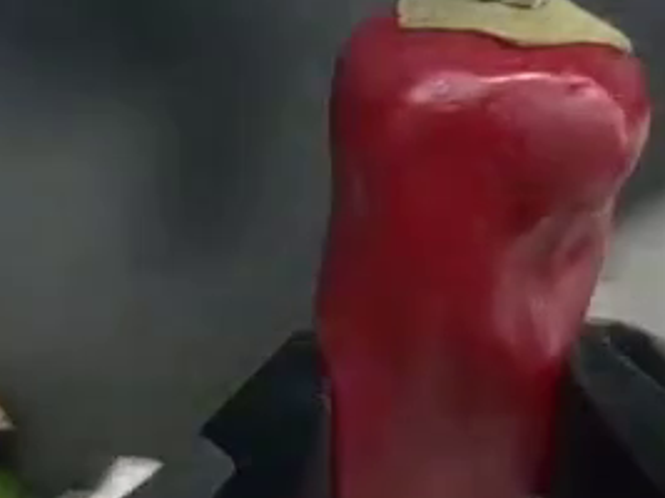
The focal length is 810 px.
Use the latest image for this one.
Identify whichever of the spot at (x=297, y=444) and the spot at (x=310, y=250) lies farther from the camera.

The spot at (x=310, y=250).

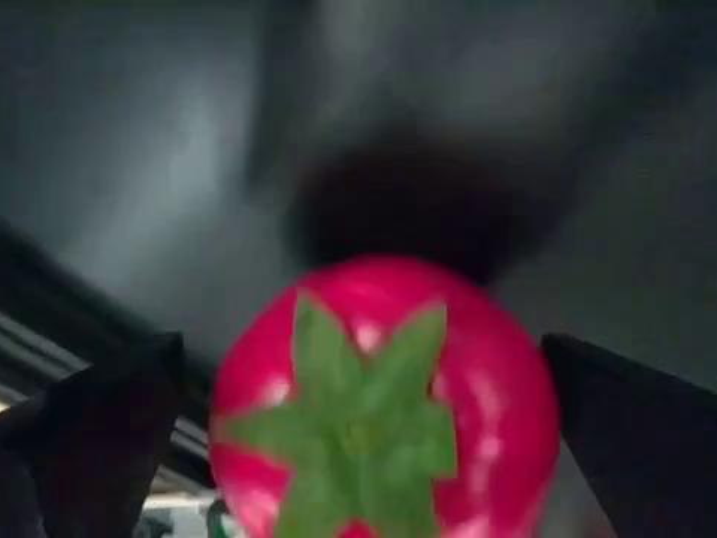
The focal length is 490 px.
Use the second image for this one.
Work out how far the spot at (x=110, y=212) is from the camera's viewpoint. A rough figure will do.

12 cm.

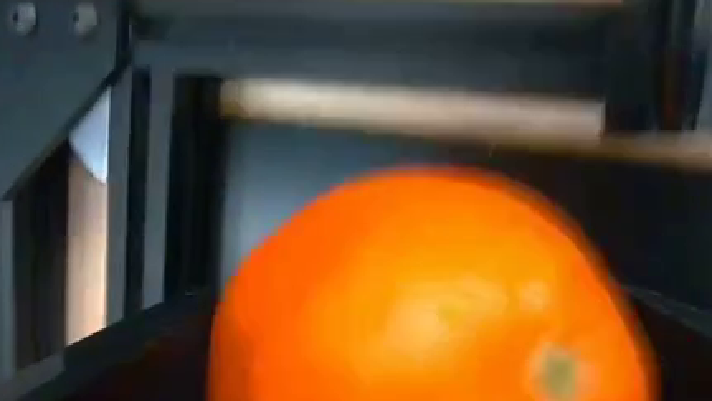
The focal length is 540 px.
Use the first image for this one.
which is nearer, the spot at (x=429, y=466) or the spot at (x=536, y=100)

The spot at (x=536, y=100).

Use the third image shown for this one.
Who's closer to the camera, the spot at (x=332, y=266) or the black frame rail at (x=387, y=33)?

The spot at (x=332, y=266).

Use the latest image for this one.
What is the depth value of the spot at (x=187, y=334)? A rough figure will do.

9 cm.

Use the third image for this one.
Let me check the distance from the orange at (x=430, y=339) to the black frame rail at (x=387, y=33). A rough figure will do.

7 cm.

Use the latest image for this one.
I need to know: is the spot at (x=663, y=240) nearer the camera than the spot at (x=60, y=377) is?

No.

